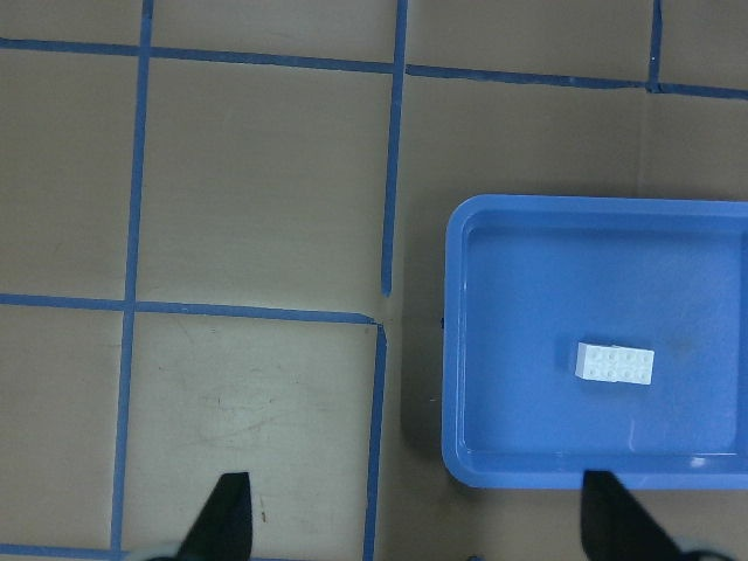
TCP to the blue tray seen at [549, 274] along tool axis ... 0.37 m
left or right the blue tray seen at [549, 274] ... right
